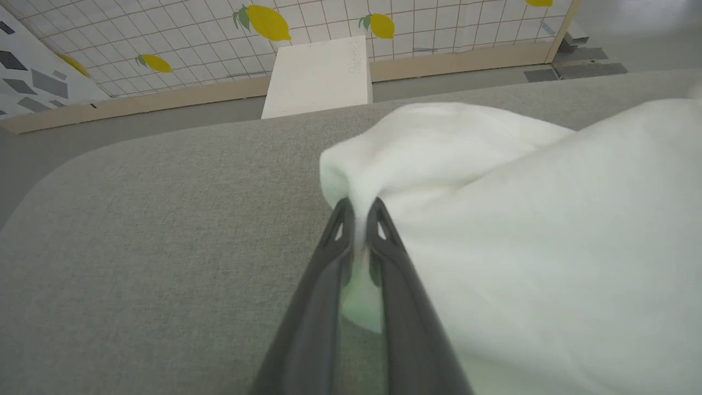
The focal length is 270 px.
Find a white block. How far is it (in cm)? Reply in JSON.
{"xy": [320, 80], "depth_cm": 58.7}
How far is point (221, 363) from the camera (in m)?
0.13
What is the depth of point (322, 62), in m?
0.62
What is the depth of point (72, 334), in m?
0.15
